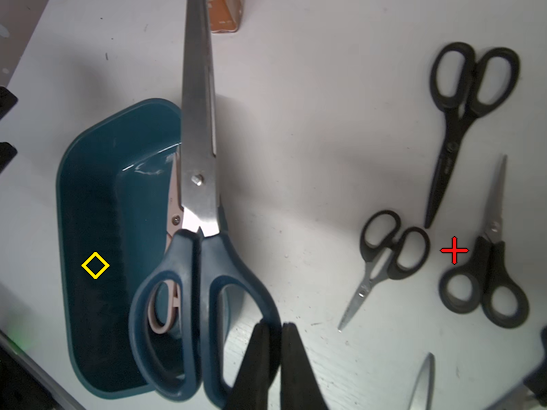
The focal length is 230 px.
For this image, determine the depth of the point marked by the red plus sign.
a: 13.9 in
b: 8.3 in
b: 8.3 in
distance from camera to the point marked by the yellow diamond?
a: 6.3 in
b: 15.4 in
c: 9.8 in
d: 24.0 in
c: 9.8 in
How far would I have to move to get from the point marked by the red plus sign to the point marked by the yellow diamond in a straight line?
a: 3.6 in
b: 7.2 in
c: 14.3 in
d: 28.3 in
c: 14.3 in
